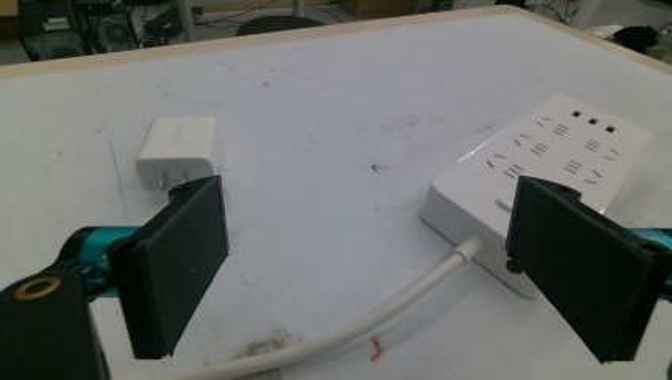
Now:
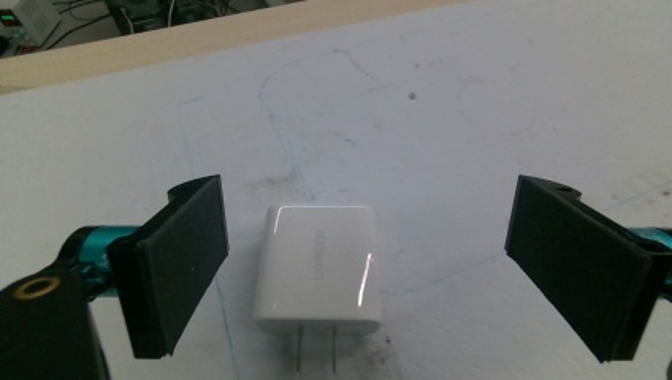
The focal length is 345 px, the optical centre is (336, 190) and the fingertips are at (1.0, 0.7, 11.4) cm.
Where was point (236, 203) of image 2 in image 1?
[135, 135]
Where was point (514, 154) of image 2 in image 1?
[326, 110]
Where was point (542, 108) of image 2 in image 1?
[349, 88]
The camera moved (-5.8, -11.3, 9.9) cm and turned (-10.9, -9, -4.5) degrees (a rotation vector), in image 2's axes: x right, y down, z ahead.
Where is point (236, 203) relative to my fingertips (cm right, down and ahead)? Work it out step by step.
Same point in image 1: (135, 135)
Lens distortion: small
Without the rotation = (135, 135) rotated by (10.9, 9, 4.5) degrees = (201, 58)
Disparity in y = 58 - 203 = -145 px
Pixels from centre = 58 - 190 = -132 px
Depth = (focal length * move down - pixels from centre * move ahead) / disparity = (345 * (-11.3) - (-132) * 9.9) / (-145) = (-3898.5 - (-1306.8)) / (-145) = -2591.7 / (-145) = 17.9 cm
Right of the camera = (x - centre x) * depth / focal length = (236 - 336) * 17.9 / 345 = -5.2 cm
Down from the camera = (y - centre y) * depth / focal length = (203 - 190) * 17.9 / 345 = 0.7 cm
Offset = (right, down, depth) - fingertips = (-5.2, 0.7, 17.9) - (1.0, 0.7, 11.4) = (-6.2, 0.0, 6.5) cm
Would the fingertips close on that exact spot? no
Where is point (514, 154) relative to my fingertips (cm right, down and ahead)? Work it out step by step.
Same point in image 1: (326, 110)
Lens distortion: small
Without the rotation = (326, 110) rotated by (10.9, 9, 4.5) degrees = (391, 37)
Disparity in x = 391 - 514 = -123 px
Pixels from centre = 391 - 336 = 55 px
Depth = (focal length * move right - pixels from centre * move ahead) / disparity = (345 * (-5.8) - 55 * 9.9) / (-123) = (-2001 - 544.5) / (-123) = -2545.5 / (-123) = 20.7 cm
Right of the camera = (x - centre x) * depth / focal length = (514 - 336) * 20.7 / 345 = 10.7 cm
Down from the camera = (y - centre y) * depth / focal length = (154 - 190) * 20.7 / 345 = -2.2 cm
Offset = (right, down, depth) - fingertips = (10.7, -2.2, 20.7) - (1.0, 0.7, 11.4) = (9.7, -2.9, 9.3) cm
Would the fingertips close on that exact spot? no
